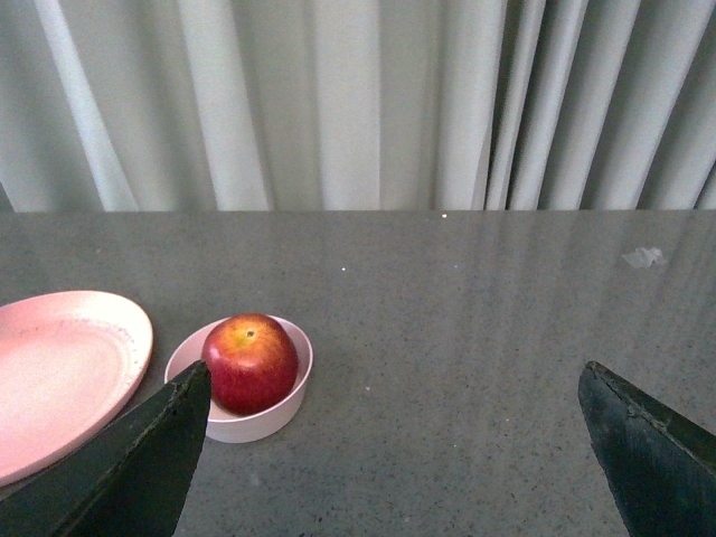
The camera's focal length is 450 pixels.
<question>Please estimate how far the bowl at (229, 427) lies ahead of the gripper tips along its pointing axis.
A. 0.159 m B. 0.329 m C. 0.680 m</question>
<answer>A.</answer>
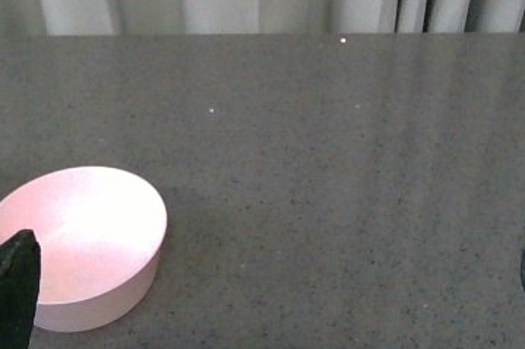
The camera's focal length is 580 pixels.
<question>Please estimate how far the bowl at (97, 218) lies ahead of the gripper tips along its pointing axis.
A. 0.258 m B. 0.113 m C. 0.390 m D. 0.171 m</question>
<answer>A.</answer>
